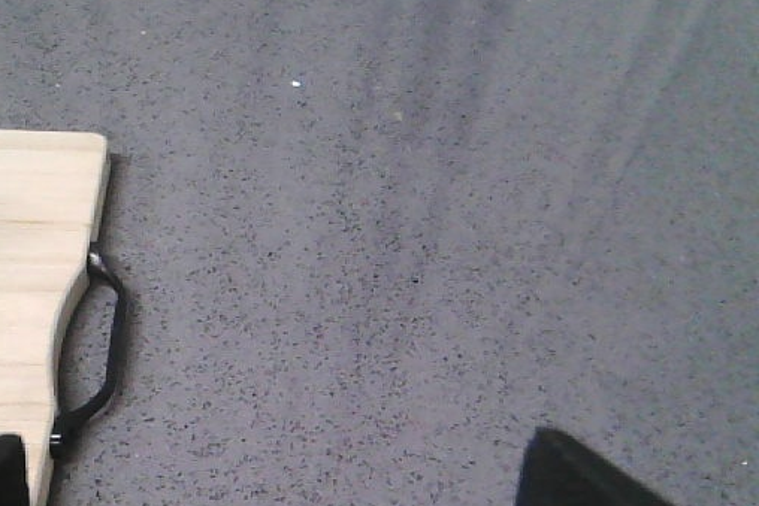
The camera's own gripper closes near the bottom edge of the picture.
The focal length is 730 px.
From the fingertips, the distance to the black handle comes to 20.2 centimetres.
